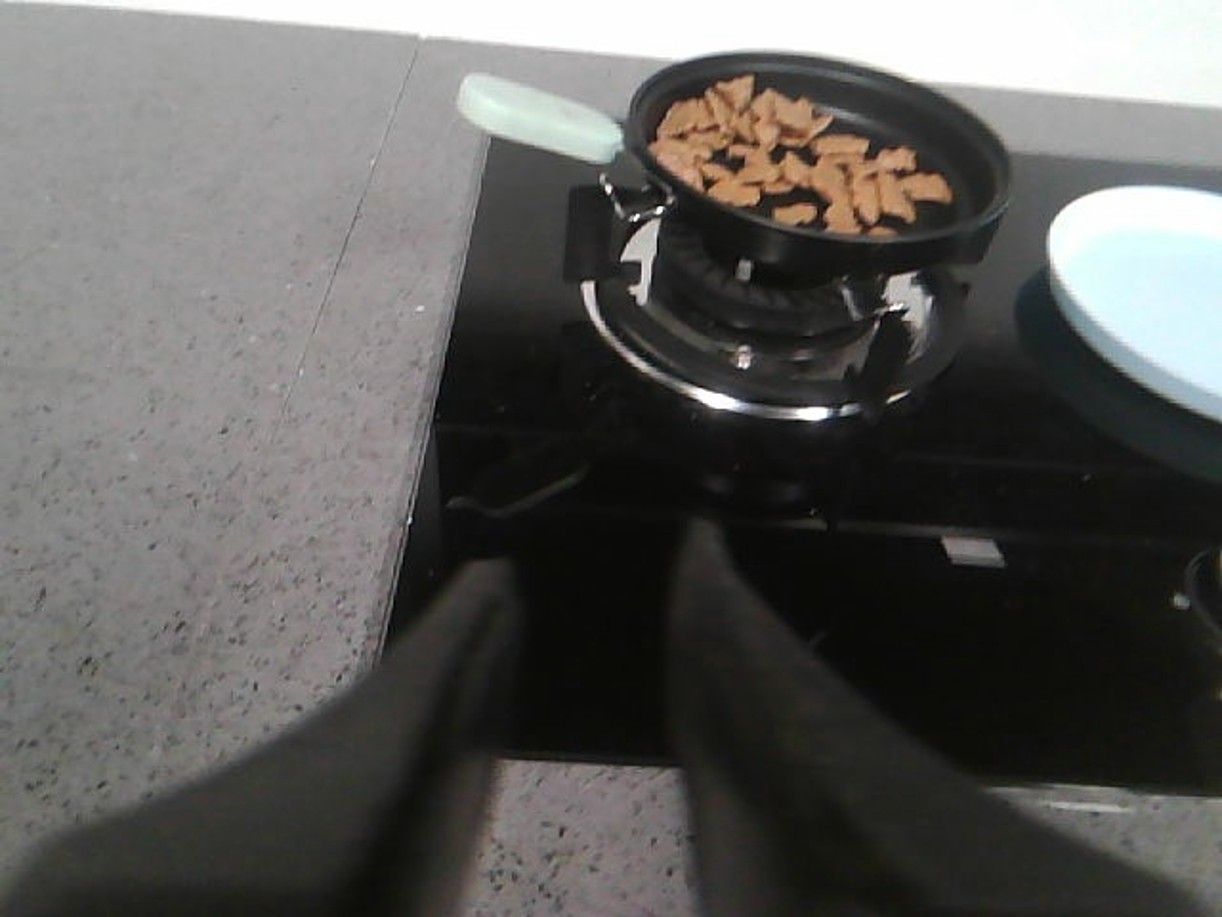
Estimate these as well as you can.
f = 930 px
> Were the photo reflected across its vertical midline, where would the plate at (1135, 249) end up, left or right?
A) right
B) left
B) left
> If every pixel's x were replaced by width minus x, which side would the plate at (1135, 249) land on, right or left?
A) right
B) left
B) left
